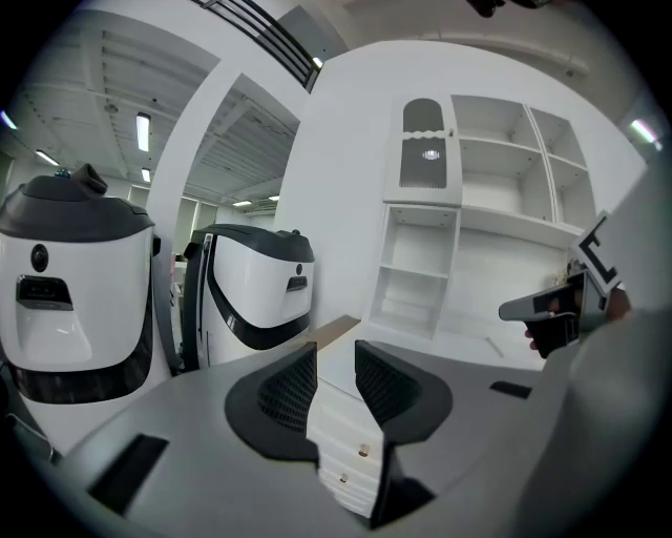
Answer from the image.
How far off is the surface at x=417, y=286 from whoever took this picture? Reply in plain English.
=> 74.2 cm from the camera.
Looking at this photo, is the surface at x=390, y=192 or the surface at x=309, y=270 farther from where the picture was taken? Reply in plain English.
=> The surface at x=309, y=270 is farther.
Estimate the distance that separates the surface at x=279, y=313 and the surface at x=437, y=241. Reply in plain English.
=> Roughly 81.4 cm.
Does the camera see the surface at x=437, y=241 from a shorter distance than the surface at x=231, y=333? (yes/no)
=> No.
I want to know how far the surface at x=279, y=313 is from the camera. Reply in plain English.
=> 64.0 cm.
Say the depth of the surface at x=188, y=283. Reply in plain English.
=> Around 63.8 cm.
